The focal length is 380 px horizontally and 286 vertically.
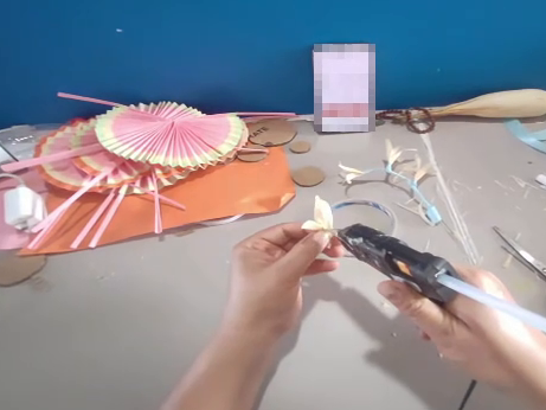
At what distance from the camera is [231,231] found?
442 millimetres

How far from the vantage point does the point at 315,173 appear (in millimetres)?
475

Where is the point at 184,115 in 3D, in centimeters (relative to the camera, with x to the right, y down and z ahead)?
(-11.6, -15.9, 50.9)

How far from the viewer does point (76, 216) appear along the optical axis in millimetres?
490

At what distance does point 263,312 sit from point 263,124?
355mm

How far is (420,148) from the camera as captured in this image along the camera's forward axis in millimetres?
473

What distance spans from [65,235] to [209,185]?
6.43 inches

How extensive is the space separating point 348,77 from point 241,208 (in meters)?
0.26

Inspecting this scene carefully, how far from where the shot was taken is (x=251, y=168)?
19.40 inches

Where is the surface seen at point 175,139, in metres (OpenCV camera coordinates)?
(-0.116, -0.105, 0.470)

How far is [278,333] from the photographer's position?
30.7cm

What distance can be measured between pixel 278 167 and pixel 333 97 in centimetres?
14.4

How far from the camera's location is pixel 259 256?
1.037ft

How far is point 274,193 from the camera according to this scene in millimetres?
456

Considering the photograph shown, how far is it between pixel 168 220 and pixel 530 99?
49.7cm

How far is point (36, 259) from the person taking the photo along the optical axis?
1.520ft

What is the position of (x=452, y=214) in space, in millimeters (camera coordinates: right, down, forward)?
(196, 15, 407)
